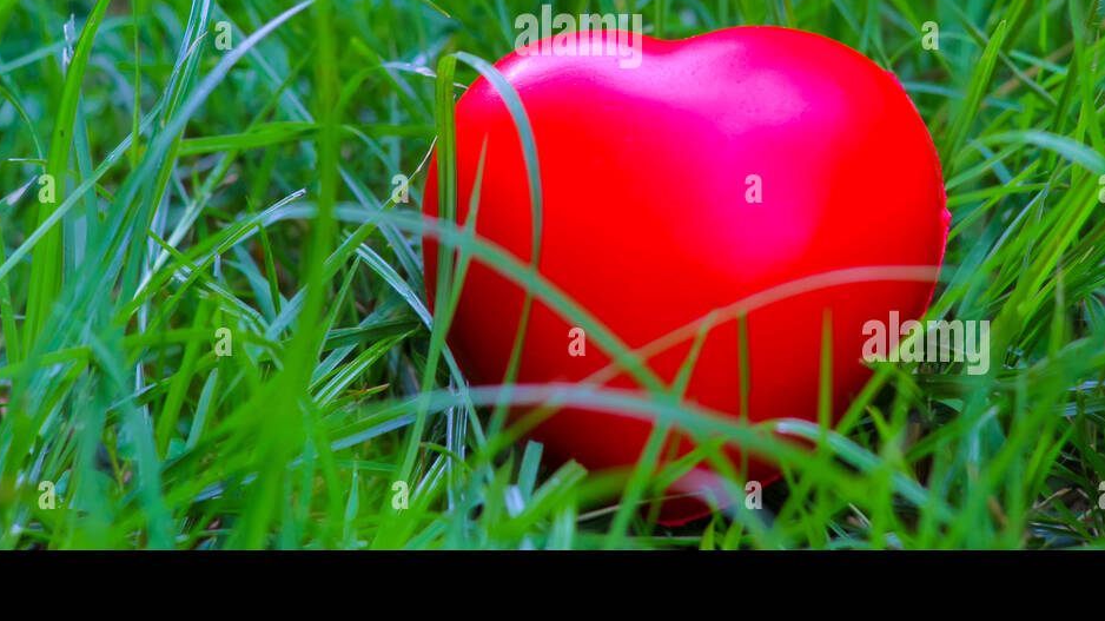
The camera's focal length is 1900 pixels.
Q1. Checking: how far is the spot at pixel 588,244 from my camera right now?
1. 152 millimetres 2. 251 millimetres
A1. 2

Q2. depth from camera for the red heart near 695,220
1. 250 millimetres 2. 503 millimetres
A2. 1

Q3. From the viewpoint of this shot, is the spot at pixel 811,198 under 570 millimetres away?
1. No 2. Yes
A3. 2

